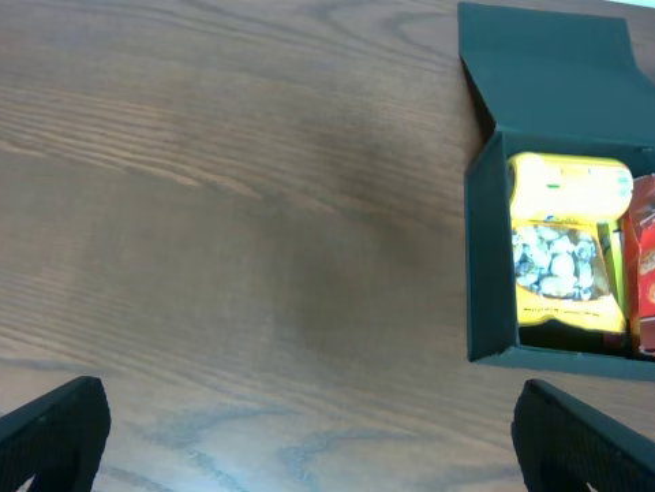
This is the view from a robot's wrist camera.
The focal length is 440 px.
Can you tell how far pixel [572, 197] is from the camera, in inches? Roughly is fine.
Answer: Estimated at 14 in.
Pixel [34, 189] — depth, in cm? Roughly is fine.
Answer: The depth is 41 cm.
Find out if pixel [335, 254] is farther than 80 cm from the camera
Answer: no
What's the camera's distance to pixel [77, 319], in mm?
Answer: Its depth is about 369 mm.
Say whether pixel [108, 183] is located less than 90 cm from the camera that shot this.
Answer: yes
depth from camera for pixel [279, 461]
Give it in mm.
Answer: I'd estimate 343 mm.
